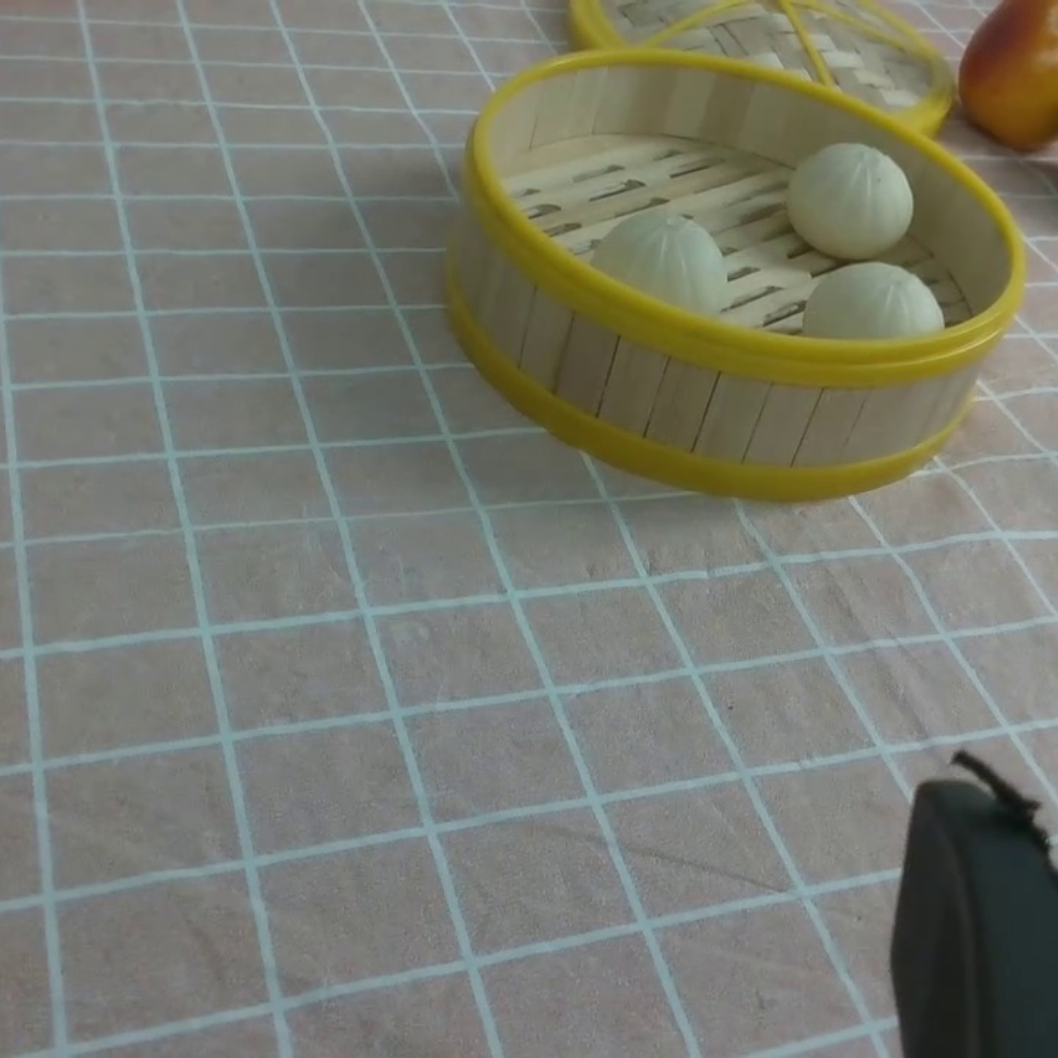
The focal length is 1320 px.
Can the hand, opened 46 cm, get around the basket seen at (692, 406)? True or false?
true
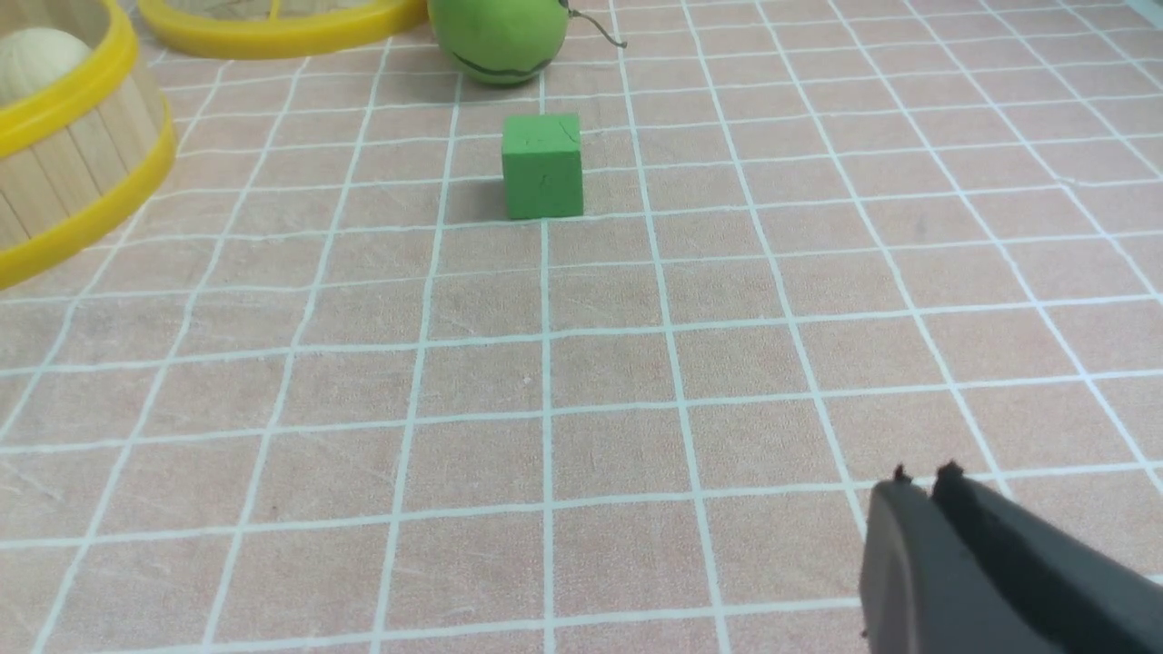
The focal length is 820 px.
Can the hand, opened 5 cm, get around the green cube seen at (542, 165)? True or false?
true
